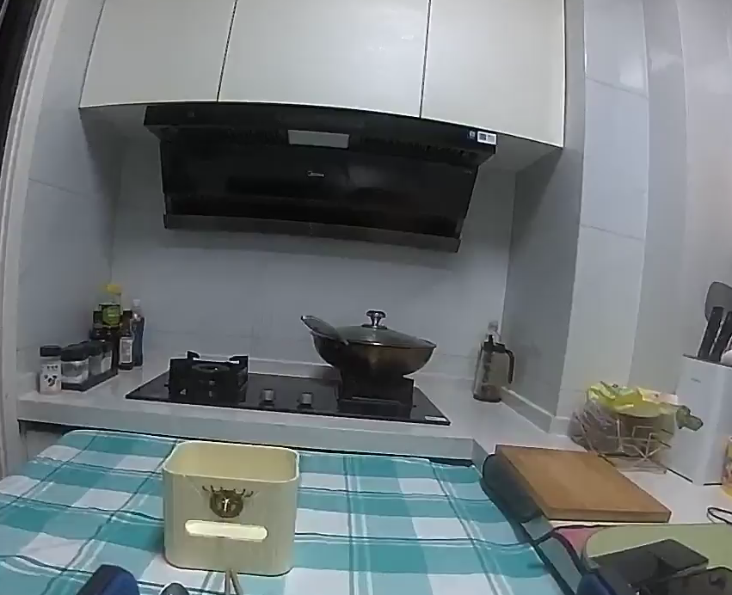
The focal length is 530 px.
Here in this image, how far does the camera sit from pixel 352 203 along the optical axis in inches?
58.38

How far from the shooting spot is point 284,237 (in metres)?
1.603

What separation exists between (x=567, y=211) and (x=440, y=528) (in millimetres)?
860

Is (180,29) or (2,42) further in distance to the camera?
(180,29)

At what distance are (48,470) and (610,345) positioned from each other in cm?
122.7

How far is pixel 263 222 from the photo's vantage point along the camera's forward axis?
152.8cm

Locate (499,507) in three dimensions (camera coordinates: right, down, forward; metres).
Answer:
(0.230, 0.350, 0.827)

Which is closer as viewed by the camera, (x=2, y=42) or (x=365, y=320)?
(x=2, y=42)

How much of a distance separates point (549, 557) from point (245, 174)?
1.206m

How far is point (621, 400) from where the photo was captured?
0.990 metres

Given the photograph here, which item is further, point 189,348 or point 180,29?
point 189,348

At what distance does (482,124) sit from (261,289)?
806mm

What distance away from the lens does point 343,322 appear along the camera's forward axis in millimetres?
1620

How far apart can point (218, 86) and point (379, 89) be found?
15.35 inches

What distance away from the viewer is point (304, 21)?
4.015ft

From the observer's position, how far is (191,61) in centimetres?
120.4

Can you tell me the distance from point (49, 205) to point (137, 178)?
0.478 metres

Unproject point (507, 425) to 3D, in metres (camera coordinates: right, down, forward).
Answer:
(0.342, 0.297, 1.209)

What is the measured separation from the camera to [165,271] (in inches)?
61.94

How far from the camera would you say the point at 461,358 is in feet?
5.421

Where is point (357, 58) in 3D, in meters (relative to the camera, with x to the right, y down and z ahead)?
(-0.018, -0.607, 1.238)

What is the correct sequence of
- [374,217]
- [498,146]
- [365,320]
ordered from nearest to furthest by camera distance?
1. [498,146]
2. [374,217]
3. [365,320]

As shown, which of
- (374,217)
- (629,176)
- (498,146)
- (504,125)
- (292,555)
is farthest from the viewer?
(374,217)
